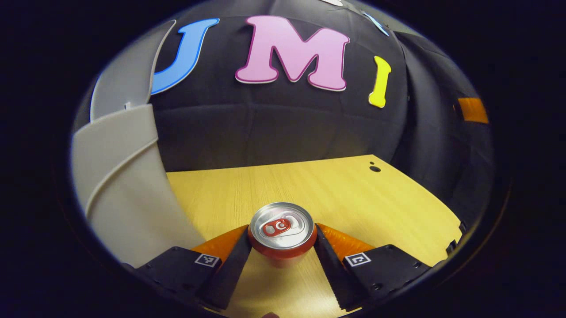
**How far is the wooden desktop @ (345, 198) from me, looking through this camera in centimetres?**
38.6 centimeters

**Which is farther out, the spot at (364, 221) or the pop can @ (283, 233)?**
the spot at (364, 221)

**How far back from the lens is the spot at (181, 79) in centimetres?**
24.3 centimeters

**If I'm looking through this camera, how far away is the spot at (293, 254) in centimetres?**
9.5 centimeters

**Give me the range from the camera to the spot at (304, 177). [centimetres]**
49.0 centimeters

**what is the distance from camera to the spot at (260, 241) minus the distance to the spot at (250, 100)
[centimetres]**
-26.1 centimeters

